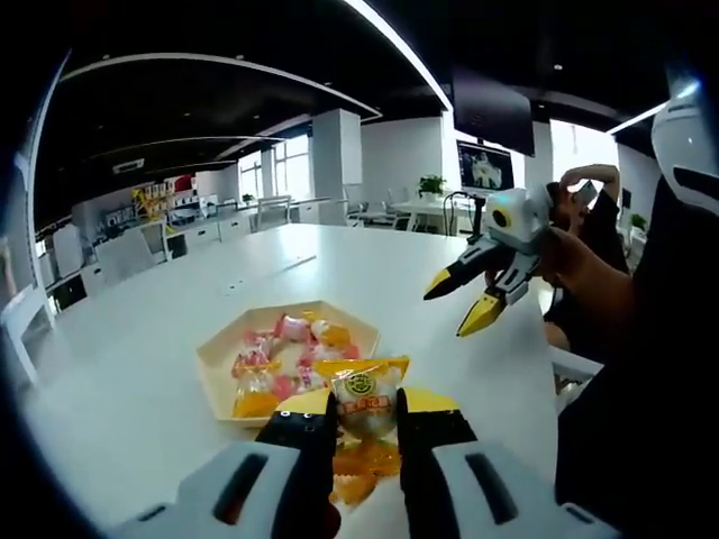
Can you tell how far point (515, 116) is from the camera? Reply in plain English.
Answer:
786mm, roughly.
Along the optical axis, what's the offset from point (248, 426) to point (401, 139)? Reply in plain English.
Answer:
Looks like 4045mm.
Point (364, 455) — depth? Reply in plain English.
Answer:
I'd estimate 83mm.
